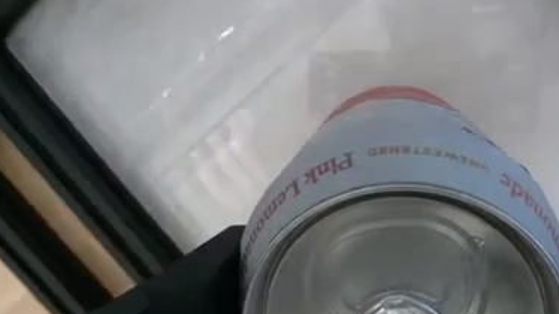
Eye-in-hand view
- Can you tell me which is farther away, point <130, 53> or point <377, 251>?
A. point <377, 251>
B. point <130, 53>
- B. point <130, 53>
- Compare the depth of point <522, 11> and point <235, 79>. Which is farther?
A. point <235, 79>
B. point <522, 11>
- A. point <235, 79>
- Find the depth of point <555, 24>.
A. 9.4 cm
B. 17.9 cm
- B. 17.9 cm
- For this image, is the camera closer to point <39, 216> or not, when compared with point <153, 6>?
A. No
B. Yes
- A. No
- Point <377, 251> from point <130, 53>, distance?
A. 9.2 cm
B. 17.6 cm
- B. 17.6 cm
